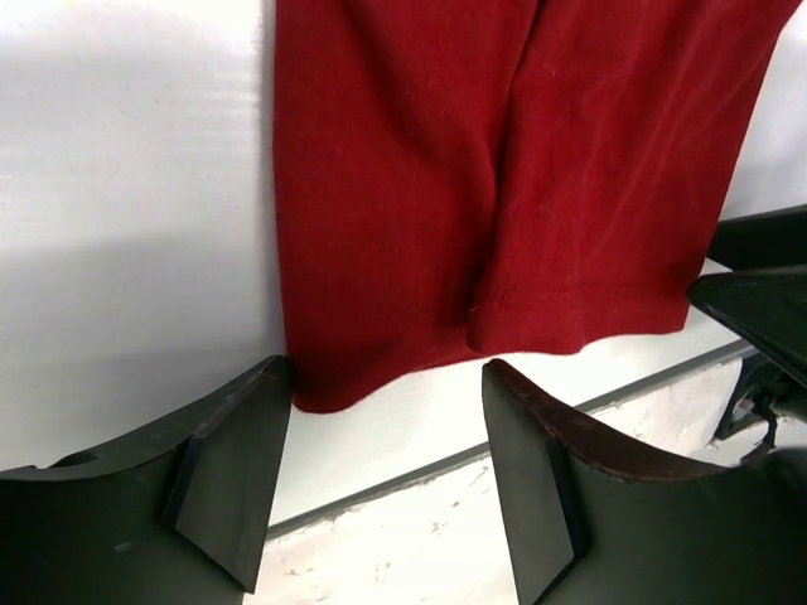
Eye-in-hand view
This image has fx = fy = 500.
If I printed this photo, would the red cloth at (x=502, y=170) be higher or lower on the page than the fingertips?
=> higher
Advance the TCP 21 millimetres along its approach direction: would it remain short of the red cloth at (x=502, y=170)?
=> yes
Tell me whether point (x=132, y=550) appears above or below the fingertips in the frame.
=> below
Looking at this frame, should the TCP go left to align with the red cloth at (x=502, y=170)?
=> no
